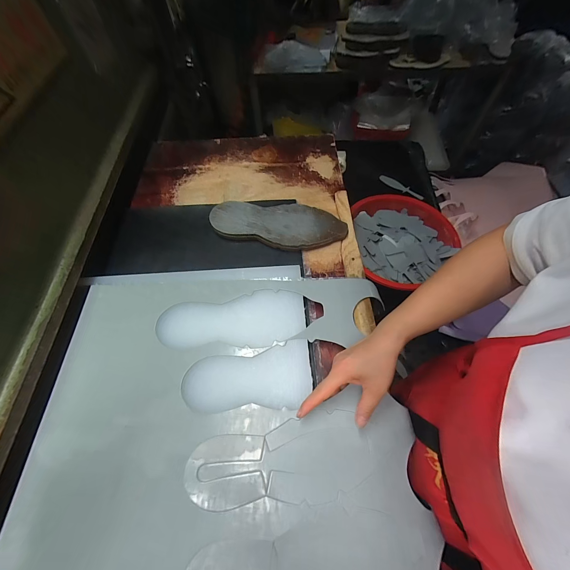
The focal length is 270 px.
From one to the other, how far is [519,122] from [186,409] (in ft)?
6.326

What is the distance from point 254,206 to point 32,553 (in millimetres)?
575

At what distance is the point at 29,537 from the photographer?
1.027ft

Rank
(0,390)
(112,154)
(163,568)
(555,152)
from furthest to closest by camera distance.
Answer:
1. (555,152)
2. (112,154)
3. (0,390)
4. (163,568)

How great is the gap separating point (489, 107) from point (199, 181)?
5.081ft

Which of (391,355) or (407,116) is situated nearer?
(391,355)

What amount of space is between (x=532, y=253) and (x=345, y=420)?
0.975 feet

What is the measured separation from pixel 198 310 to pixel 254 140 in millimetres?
484

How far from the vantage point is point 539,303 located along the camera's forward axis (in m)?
0.225

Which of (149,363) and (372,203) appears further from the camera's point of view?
(372,203)

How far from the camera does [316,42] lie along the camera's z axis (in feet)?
3.722

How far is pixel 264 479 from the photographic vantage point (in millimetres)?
338

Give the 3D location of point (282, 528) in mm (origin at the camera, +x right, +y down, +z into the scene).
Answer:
(-3, 287, 314)

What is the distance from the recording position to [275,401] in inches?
15.06

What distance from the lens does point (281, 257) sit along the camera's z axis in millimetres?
514

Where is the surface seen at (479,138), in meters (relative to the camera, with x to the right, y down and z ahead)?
(1.042, -0.785, 1.429)

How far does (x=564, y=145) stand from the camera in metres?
1.445

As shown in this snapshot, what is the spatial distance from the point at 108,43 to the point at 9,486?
771mm

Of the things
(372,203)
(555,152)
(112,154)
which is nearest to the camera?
(112,154)

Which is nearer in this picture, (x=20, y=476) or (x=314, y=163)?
(x=20, y=476)

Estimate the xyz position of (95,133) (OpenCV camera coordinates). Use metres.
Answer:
(-0.355, -0.284, 0.501)

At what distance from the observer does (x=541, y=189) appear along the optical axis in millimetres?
1360

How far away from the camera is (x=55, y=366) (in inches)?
14.80
